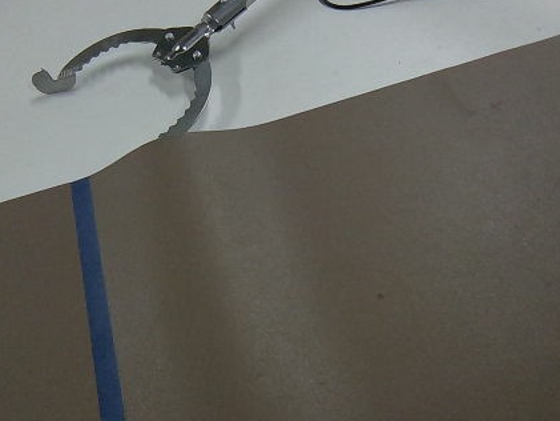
I need to know: is the point at x=547, y=212 nearer the camera than the point at x=56, y=109 is?
=> yes
I need to know: is the point at x=547, y=332 nearer the camera than the point at x=540, y=1 is?
=> yes
What distance separates the point at x=447, y=300 from the camera (cm)?
=> 26.2 cm
Estimate the camera's range to the point at x=146, y=343. Report lengths in cm.
=> 26.7 cm
